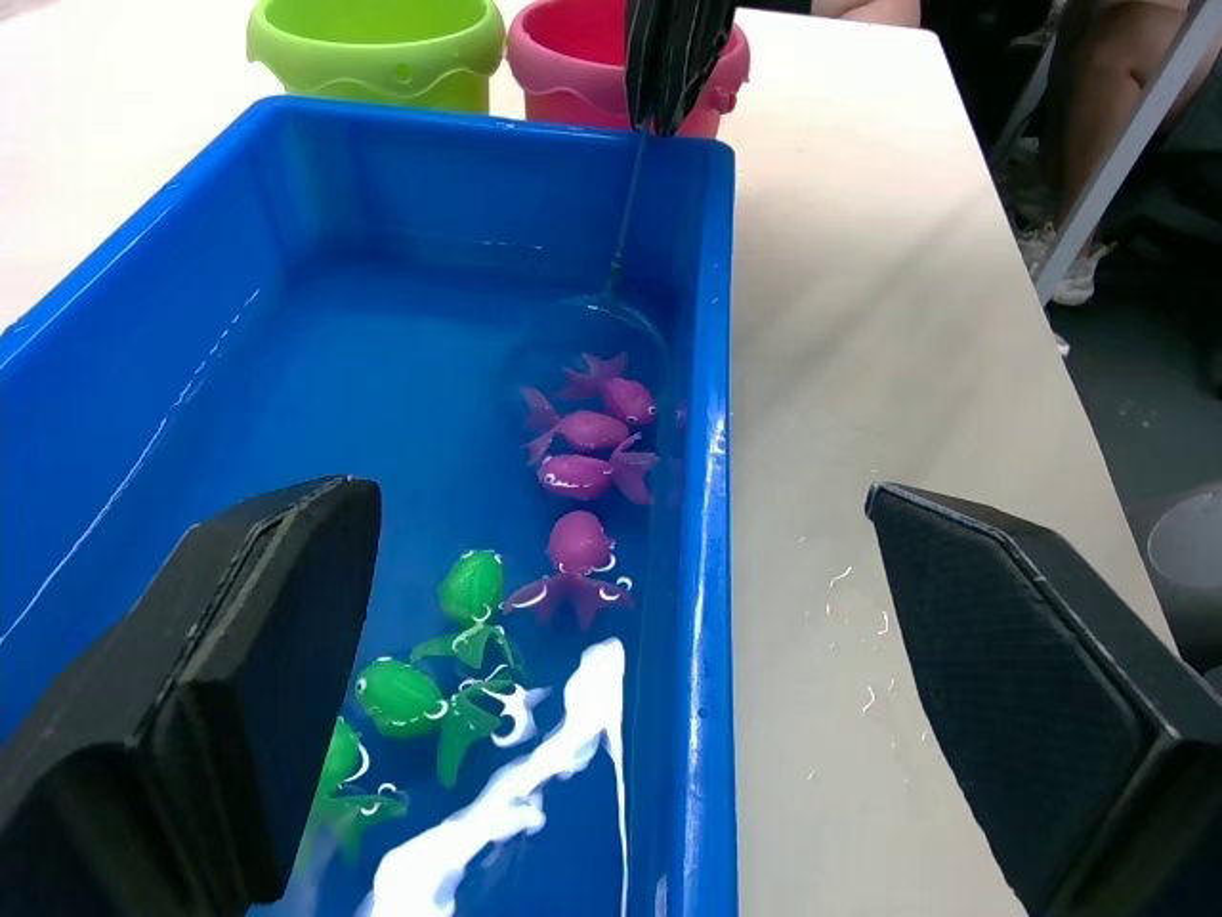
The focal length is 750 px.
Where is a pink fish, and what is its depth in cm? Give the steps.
Location: (587, 432)
Endpoints: (530, 425), (617, 419)
Size in the image = sqrt((617 - 530)^2 + (425 - 419)^2) = 87 px
Physical size ≈ 3.1 cm
Distance = focal length * physical size / size in the image = 750 * 3.1 / 87 = 26.7 cm
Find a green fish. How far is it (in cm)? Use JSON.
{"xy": [398, 700], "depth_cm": 17.8}
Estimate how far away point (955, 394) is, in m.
0.319
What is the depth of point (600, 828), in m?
0.175
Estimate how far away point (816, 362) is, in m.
0.329
